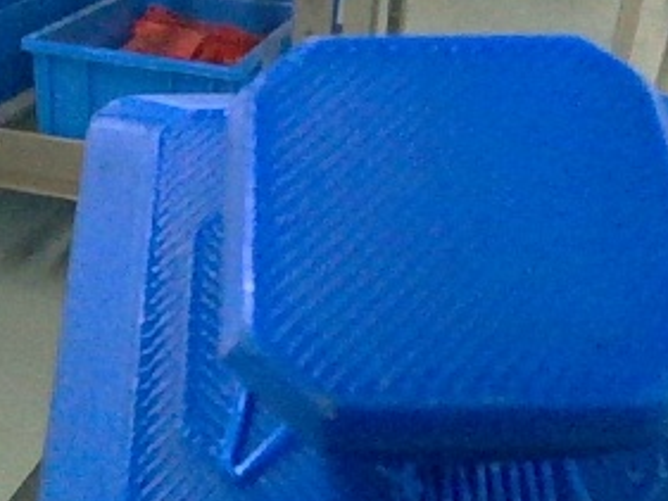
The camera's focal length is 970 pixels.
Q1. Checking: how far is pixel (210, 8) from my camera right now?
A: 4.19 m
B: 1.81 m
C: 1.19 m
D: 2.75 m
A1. B

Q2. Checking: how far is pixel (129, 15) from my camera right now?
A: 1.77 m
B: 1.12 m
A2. A

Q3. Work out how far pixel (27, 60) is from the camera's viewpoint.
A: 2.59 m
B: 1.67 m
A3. B

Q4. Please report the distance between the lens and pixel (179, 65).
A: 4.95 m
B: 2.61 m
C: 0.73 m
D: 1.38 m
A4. D

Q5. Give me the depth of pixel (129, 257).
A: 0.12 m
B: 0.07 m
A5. B

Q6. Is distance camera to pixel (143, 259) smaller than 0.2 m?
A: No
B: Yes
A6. B

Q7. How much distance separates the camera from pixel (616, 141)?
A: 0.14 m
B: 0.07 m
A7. B

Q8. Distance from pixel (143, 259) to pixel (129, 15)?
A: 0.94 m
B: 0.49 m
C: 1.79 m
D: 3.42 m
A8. C

